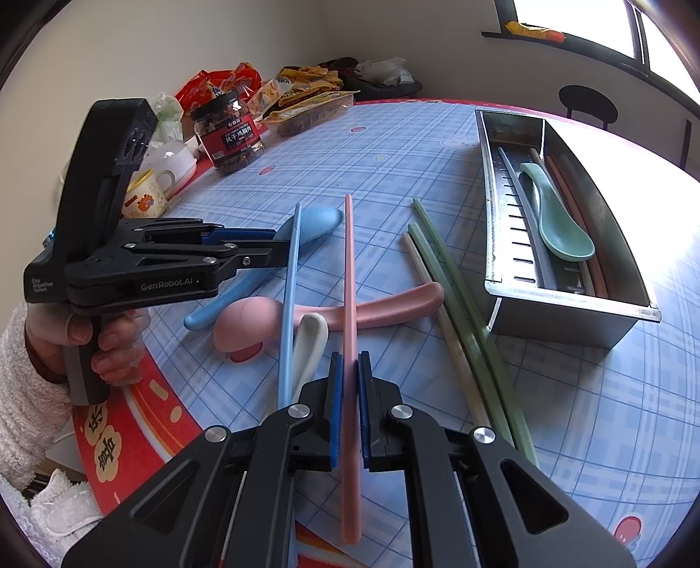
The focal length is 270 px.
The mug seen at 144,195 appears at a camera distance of thirty-four centimetres.
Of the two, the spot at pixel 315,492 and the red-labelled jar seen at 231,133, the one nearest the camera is the spot at pixel 315,492.
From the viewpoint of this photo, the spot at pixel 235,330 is fifteen centimetres away.
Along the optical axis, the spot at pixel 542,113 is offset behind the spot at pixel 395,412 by twenty-five centimetres.
